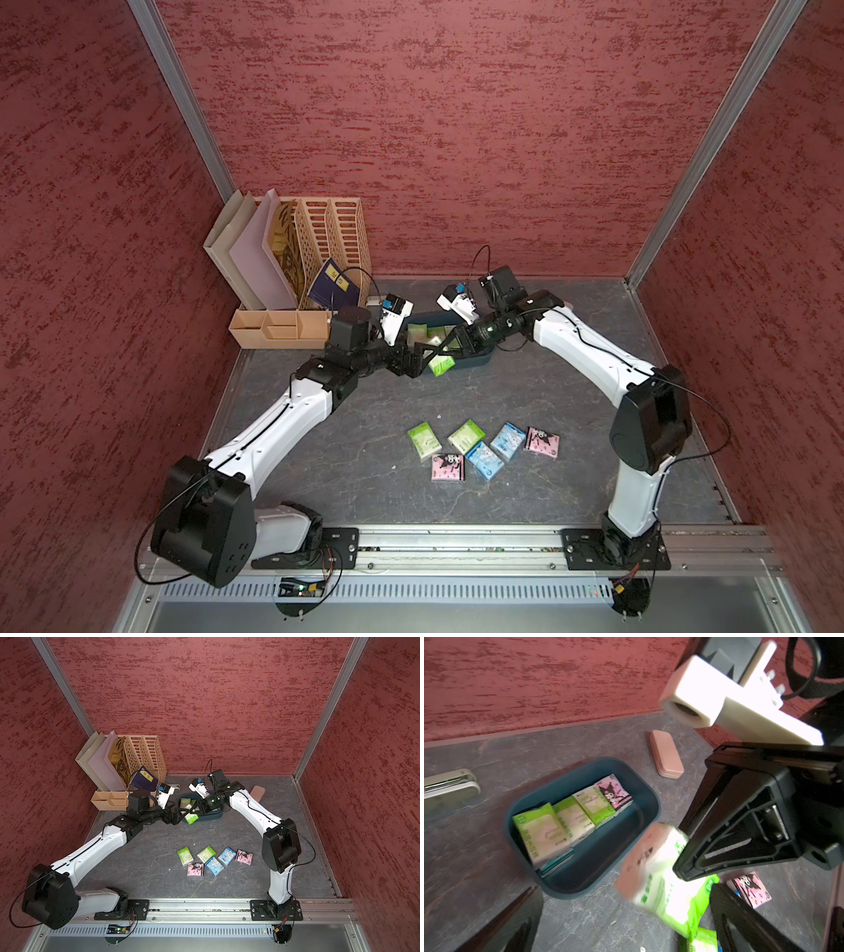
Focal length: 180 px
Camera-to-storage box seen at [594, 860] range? The storage box seen at [594, 860] sits about 304 mm away.
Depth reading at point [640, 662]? I'd say 526 mm.
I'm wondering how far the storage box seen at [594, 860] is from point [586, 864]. Approximately 14 mm.
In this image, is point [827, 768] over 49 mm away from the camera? Yes
